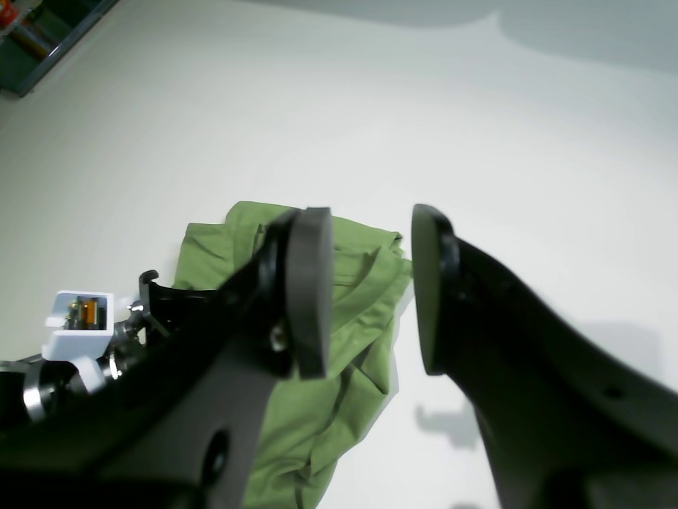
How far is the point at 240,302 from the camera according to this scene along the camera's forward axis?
0.265ft

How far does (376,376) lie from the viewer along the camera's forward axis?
0.921 ft

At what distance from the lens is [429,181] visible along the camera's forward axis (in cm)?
33.7

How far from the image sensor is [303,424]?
0.280 m

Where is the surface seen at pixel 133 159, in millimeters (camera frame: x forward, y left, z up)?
(459, 225, 104)

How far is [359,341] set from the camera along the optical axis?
0.294 metres

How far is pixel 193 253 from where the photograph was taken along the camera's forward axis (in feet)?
1.209

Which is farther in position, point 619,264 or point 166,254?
point 166,254

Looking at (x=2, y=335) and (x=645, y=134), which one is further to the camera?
(x=2, y=335)

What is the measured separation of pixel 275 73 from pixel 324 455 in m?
0.385

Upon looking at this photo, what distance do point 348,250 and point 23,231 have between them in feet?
1.237

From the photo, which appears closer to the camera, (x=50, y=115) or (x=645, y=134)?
(x=645, y=134)

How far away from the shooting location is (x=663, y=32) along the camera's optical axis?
327mm

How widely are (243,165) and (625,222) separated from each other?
33.5 centimetres

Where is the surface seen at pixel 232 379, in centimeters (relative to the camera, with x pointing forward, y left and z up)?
(7.3, 1.9, -2.2)

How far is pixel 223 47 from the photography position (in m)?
0.498

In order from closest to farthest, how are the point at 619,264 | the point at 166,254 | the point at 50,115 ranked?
the point at 619,264 < the point at 166,254 < the point at 50,115

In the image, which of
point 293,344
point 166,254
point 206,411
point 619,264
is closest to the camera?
point 206,411

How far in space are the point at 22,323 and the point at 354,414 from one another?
0.340 m

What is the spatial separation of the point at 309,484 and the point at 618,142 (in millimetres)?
339

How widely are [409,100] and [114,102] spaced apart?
0.370 m

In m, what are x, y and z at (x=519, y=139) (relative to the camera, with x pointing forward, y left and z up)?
(0.327, -0.153, 0.096)

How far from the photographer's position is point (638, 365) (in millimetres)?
236
